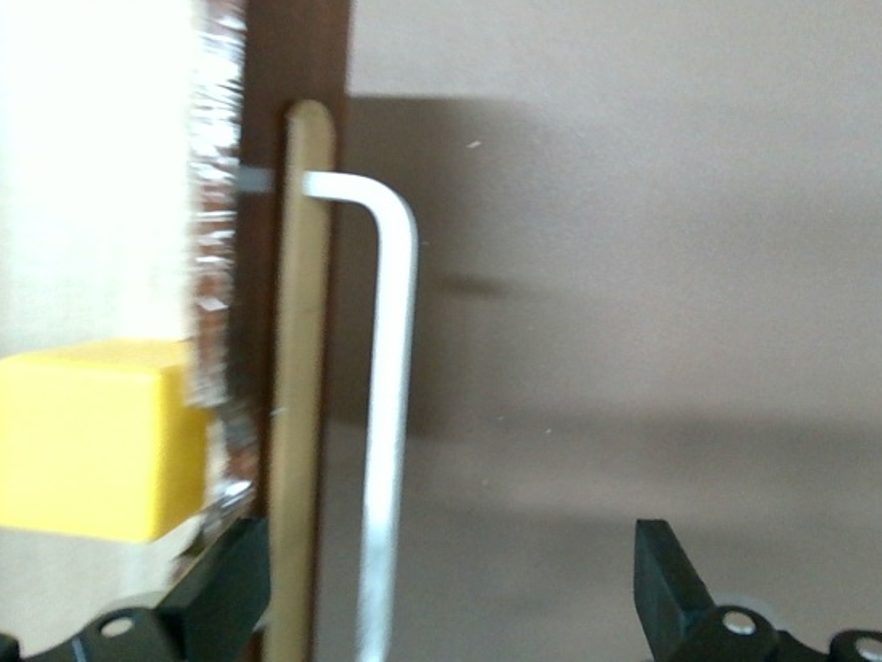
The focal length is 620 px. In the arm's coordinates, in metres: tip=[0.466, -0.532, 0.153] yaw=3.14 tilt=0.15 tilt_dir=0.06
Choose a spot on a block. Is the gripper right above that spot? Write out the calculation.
Block: pixel (97, 442)
Where the gripper would land: (521, 394)
Error right in the picture ≈ -0.100 m
Error up in the picture ≈ 0.025 m (as if seen from straight overhead; perspective puts the point's pixel below the landing spot)
Picture right, in the arm's axes = (cos(yaw), sin(yaw)) = (cos(3.14), sin(3.14)) = (-1.000, 0.002)
Picture up, in the arm's axes = (-sin(yaw), cos(yaw)) = (-0.002, -1.000)
Move = error right * picture right + error up * picture up = -0.100 * (-1.000, 0.002) + 0.025 * (-0.002, -1.000) = (0.100, -0.025) m
Target = tip + move = (0.466, -0.532) + (0.100, -0.025) = (0.566, -0.557) m
Length of the move = sqrt(0.100^2 + (-0.025)^2) = 0.103 m
Lined up (within 0.02 m)? 0.103 >= 0.02, so no
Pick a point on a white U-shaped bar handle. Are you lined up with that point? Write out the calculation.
White U-shaped bar handle: pixel (397, 227)
Where the gripper would land: (521, 394)
Error right in the picture ≈ -0.020 m
Error up in the picture ≈ 0.083 m
Picture right, in the arm's axes = (cos(yaw), sin(yaw)) = (cos(3.14), sin(3.14)) = (-1.000, 0.002)
Picture up, in the arm's axes = (-sin(yaw), cos(yaw)) = (-0.002, -1.000)
Move = error right * picture right + error up * picture up = -0.020 * (-1.000, 0.002) + 0.083 * (-0.002, -1.000) = (0.020, -0.083) m
Target = tip + move = (0.466, -0.532) + (0.020, -0.083) = (0.486, -0.615) m
Length of the move = sqrt(0.020^2 + (-0.083)^2) = 0.085 m
Lined up (within 0.02 m)? 0.085 >= 0.02, so no
